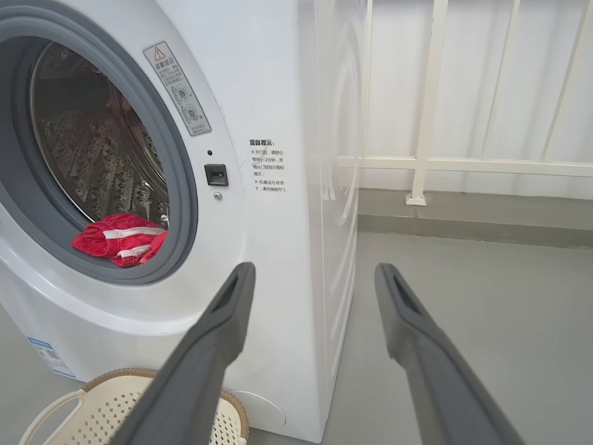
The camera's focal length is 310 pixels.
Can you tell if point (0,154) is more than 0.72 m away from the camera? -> No.
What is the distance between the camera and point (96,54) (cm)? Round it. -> 26 cm.
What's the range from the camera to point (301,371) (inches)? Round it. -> I'd estimate 15 in.
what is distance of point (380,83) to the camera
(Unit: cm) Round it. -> Point (380,83) sits about 94 cm away.
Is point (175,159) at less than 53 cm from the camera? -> Yes.
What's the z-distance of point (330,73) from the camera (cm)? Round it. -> Depth: 29 cm.
